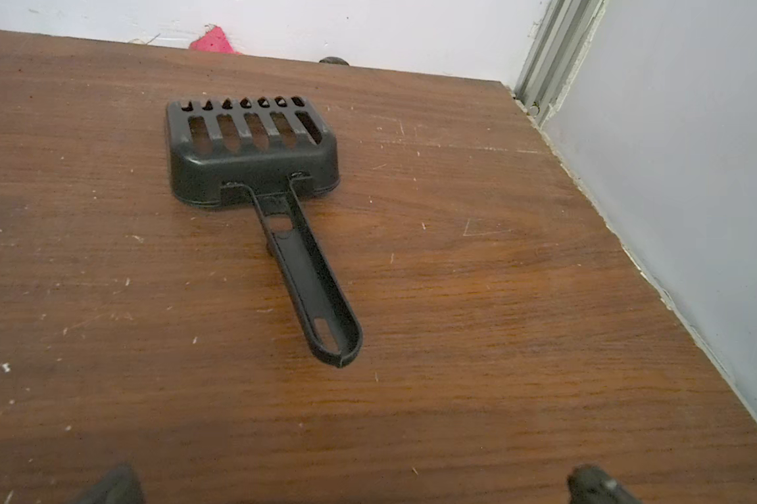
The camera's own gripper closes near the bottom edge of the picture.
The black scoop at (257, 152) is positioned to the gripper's left.
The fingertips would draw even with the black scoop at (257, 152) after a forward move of 17.9 centimeters.
